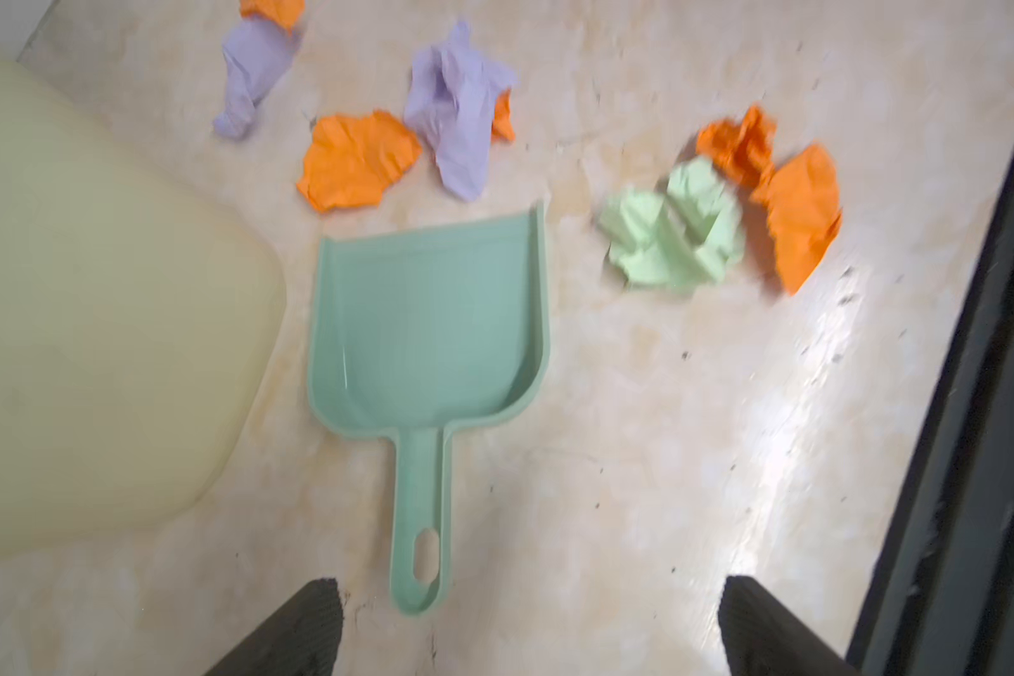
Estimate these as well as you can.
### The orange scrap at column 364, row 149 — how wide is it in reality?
I'd put it at 55 millimetres.

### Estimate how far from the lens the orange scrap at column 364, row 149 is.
Roughly 280 millimetres.

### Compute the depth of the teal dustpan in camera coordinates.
Its depth is about 260 millimetres.

